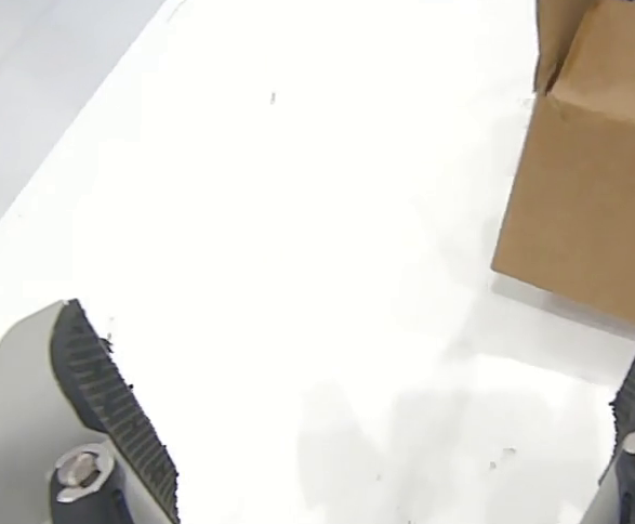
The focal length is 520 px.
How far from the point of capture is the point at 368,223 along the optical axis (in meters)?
0.281

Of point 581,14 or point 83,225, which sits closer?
point 581,14

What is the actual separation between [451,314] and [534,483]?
0.274 feet

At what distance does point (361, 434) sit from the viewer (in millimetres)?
226

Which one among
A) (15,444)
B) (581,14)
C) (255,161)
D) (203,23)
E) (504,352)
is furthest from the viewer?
(203,23)

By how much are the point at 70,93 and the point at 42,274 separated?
152.4cm

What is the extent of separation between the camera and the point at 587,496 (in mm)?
183

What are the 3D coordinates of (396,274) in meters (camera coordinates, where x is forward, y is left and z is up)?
(0.260, -0.040, -0.006)

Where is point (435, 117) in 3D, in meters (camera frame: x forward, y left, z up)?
(0.303, -0.068, 0.084)

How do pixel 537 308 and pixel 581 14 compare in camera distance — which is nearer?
pixel 581 14

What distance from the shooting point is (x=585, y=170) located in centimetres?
15.4

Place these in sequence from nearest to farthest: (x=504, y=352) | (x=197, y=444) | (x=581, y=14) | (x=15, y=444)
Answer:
1. (x=15, y=444)
2. (x=581, y=14)
3. (x=504, y=352)
4. (x=197, y=444)

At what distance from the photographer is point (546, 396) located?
207 mm

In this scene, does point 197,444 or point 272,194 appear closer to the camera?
point 197,444

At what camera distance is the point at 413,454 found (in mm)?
214

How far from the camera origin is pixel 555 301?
0.226 meters

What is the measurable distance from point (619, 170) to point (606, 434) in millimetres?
111

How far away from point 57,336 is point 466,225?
209 mm

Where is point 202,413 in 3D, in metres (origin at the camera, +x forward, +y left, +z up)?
(0.258, 0.056, -0.074)

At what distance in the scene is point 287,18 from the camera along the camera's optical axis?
1.282 feet

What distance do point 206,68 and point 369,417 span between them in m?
0.279

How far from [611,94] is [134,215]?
11.00 inches

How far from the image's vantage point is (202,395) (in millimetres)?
263
